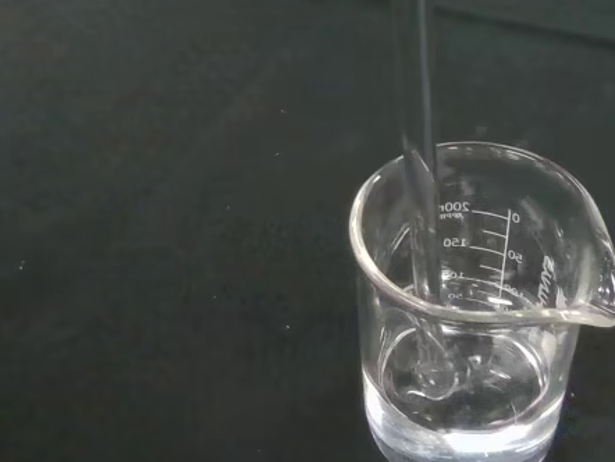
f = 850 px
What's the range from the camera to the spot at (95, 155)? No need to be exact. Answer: Depth: 0.41 meters.
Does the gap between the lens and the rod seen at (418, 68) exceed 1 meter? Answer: no
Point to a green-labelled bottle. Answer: I'd need a view that shows the green-labelled bottle, and this one doesn't.
